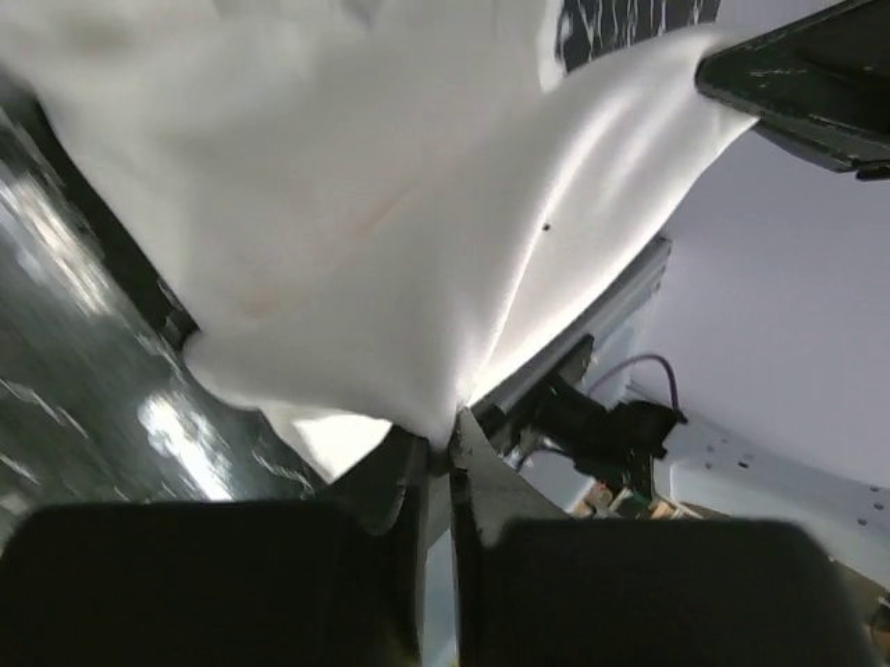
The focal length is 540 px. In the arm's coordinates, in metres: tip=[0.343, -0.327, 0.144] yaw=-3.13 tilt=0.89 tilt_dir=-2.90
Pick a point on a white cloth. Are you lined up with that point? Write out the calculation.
White cloth: pixel (363, 195)
Going straight down, the gripper lands at: (200, 257)
Offset right in the picture ≈ 0.079 m
Offset up in the picture ≈ 0.000 m
Picture right, in the arm's axes = (cos(yaw), sin(yaw)) = (cos(-3.13), sin(-3.13)) = (-1.000, -0.012)
Picture up, in the arm's axes = (-sin(yaw), cos(yaw)) = (0.012, -1.000)
Move = offset right × picture right + offset up × picture up = 0.079 × (-1.000, -0.012) + 0.000 × (0.012, -1.000) = (-0.079, -0.001) m
Target = tip + move = (0.343, -0.327) + (-0.079, -0.001) = (0.264, -0.328) m
Length of the move = √((-0.079)² + (-0.001)²) = 0.079 m
Lined up (within 0.02 m)? 0.079 ≥ 0.02, so no
